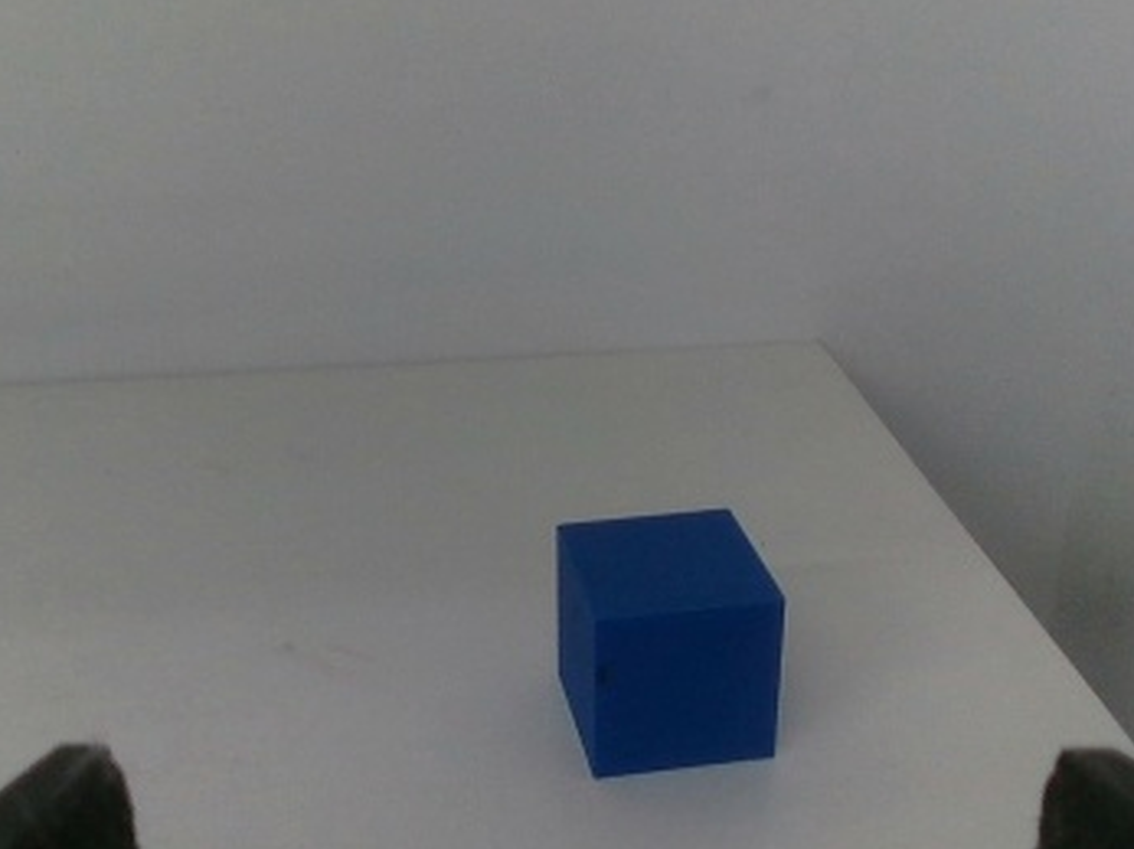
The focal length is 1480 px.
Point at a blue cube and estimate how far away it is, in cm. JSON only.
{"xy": [668, 638], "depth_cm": 38.0}
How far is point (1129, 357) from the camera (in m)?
0.67
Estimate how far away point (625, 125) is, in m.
0.63
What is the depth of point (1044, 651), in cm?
45.6
